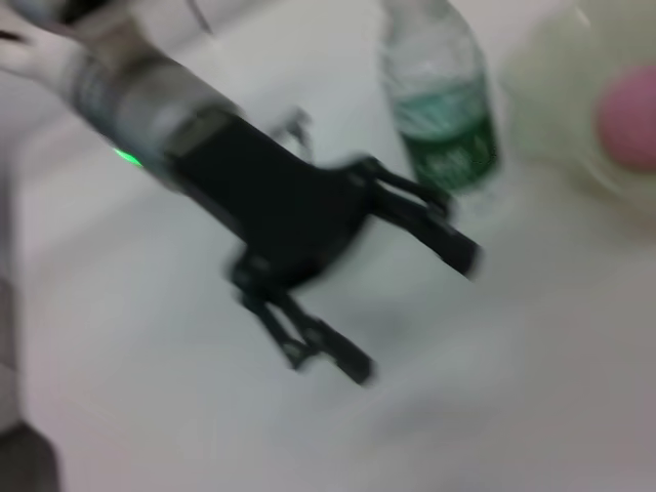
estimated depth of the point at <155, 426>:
41.8 cm
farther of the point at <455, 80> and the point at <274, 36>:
the point at <274, 36>
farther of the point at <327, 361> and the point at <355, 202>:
the point at <327, 361>
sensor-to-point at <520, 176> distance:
44.8 cm
